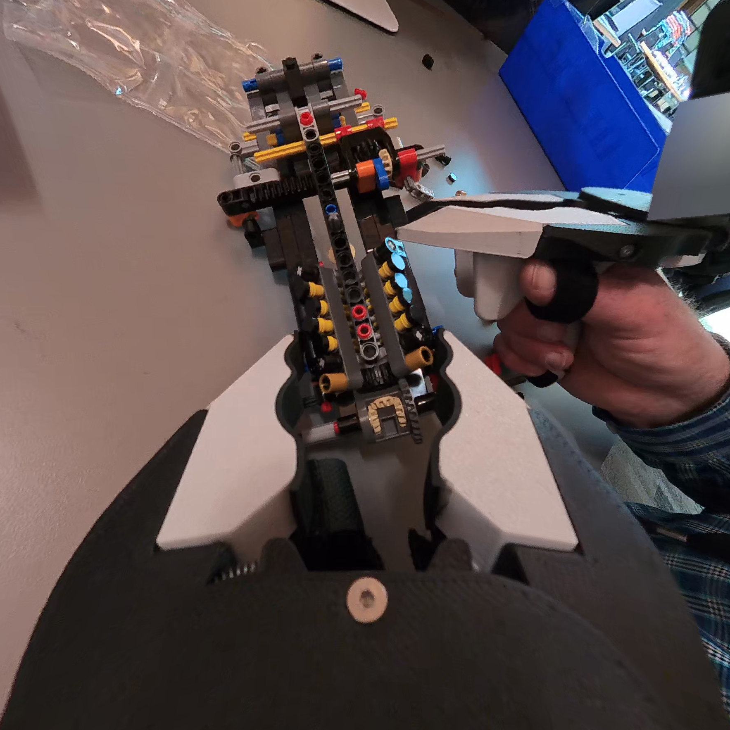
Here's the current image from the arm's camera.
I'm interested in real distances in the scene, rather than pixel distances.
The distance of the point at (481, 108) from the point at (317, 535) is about 533 mm.
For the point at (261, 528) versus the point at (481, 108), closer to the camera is the point at (261, 528).
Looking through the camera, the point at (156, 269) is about 149 mm away.
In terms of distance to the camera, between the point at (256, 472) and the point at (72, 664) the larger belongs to the point at (256, 472).
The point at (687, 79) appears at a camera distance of 3199 mm.
